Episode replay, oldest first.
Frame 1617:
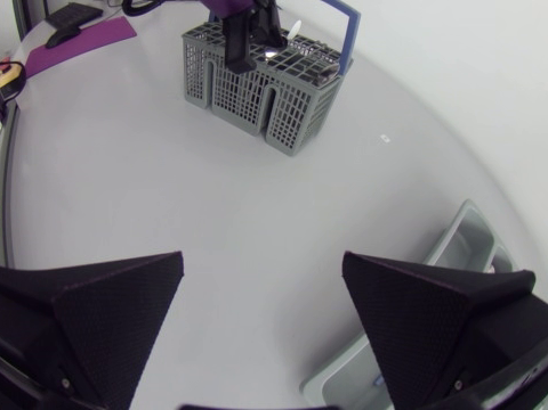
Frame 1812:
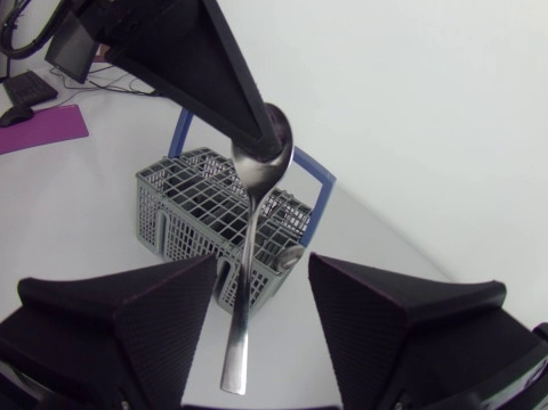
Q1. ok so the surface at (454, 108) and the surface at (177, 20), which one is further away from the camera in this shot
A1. surface at (454, 108)

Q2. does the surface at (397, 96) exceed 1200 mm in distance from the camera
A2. no

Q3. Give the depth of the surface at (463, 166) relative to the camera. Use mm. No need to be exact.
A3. 510

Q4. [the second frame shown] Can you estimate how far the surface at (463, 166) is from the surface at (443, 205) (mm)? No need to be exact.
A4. 113

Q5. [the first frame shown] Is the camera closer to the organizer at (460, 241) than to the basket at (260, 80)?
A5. no

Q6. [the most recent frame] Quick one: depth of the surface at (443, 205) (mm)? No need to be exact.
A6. 566

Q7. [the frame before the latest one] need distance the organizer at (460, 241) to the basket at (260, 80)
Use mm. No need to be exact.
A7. 390

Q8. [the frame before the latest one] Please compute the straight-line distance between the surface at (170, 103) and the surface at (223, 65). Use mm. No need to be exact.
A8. 136

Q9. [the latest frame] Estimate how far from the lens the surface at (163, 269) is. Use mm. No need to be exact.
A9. 75

